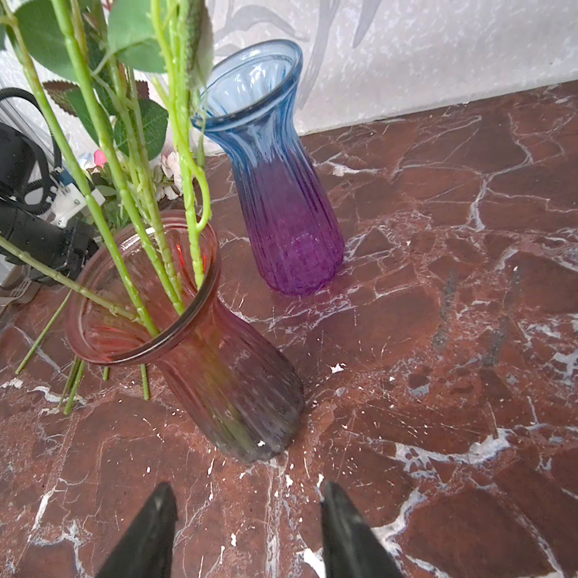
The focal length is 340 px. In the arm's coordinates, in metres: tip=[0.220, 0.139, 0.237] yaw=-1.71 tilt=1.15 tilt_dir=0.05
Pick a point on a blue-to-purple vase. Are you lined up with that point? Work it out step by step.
Blue-to-purple vase: at (277, 172)
Going straight down, the gripper lands at: (352, 547)
Gap right in the image ~ 0.005 m (as if seen from straight overhead; perspective puts the point's pixel left of the landing spot)
Gap up in the image ~ 0.249 m
Image right, in the arm's axes = (cos(yaw), sin(yaw)) = (cos(-1.71), sin(-1.71)) = (-0.139, -0.990)
Image up, in the arm's axes = (-sin(yaw), cos(yaw)) = (0.990, -0.139)
Move = gap right * image right + gap up * image up = 0.005 * (-0.139, -0.990) + 0.249 * (0.990, -0.139) = (0.246, -0.040) m
New position = tip + move = (0.220, 0.139) + (0.246, -0.040) = (0.466, 0.099) m
Distance to move = sqrt(0.246**2 + (-0.040)**2) = 0.249 m
Lined up (within 0.02 m)? 0.249 >= 0.02, so no
